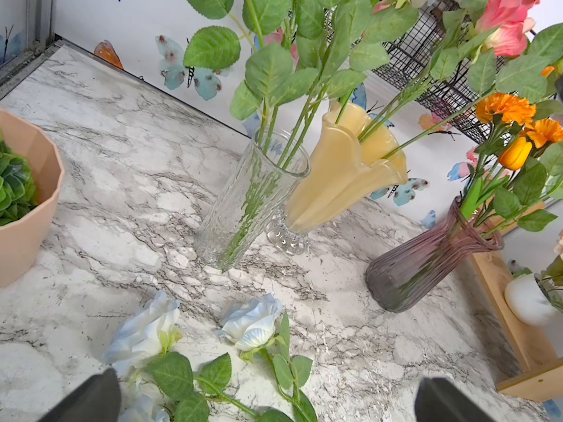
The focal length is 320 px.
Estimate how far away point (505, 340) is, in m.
0.746
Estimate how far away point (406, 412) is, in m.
0.484
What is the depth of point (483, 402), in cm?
57.9
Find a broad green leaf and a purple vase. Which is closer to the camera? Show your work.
Broad green leaf: pixel (212, 49), depth: about 27.5 cm
Purple vase: pixel (404, 274), depth: about 54.1 cm
Compare the depths: 27.5 < 54.1
Closer to the camera: broad green leaf
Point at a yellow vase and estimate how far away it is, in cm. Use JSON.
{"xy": [350, 170], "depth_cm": 40.9}
